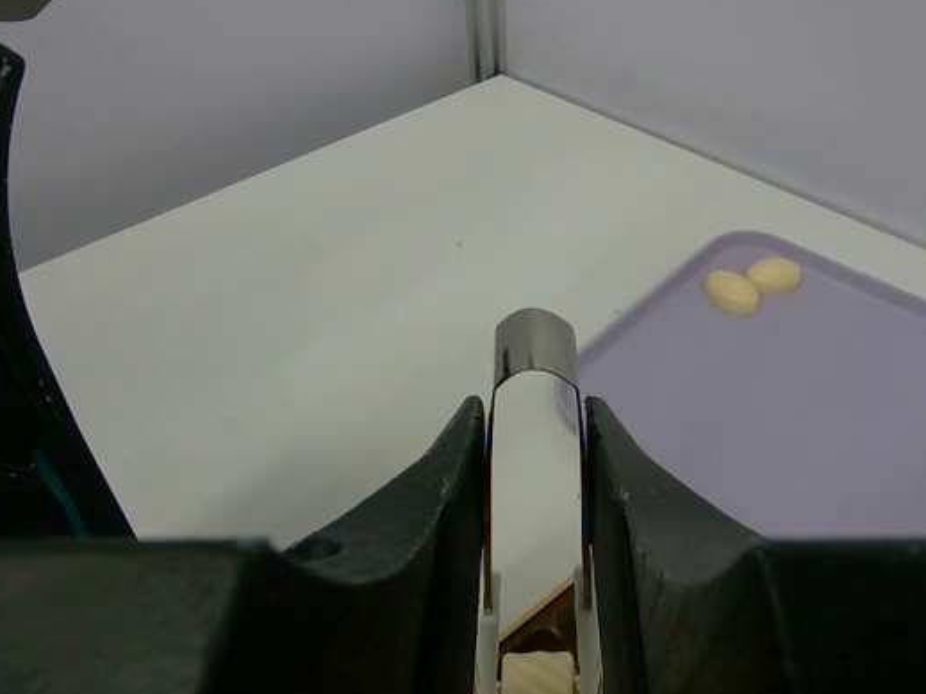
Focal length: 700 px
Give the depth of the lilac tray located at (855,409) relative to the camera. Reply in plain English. Looks like 382 mm.
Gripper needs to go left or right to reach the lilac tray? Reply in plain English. Right, as far as I can tell.
